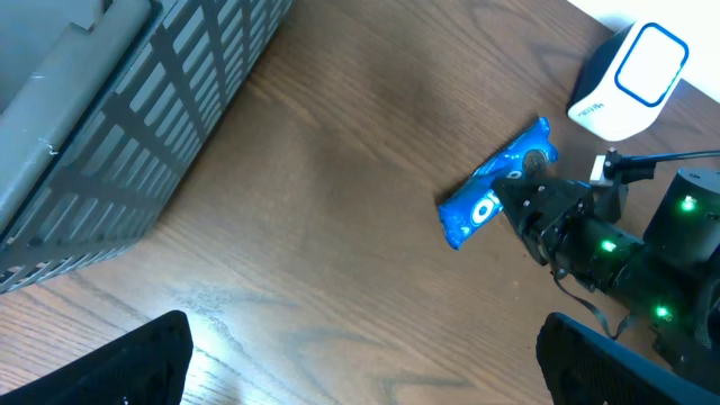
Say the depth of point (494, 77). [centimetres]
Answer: ~47.5 centimetres.
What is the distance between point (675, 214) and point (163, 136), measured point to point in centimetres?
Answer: ~35.4 centimetres.
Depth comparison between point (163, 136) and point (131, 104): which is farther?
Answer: Point (163, 136).
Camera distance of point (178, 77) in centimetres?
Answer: ~20.3 centimetres.
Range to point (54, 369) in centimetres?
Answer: ~33.4 centimetres.
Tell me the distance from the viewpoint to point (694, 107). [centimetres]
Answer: ~54.1 centimetres.
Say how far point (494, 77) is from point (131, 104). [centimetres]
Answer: ~43.1 centimetres.
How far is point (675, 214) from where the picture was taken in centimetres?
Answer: ~25.7 centimetres.
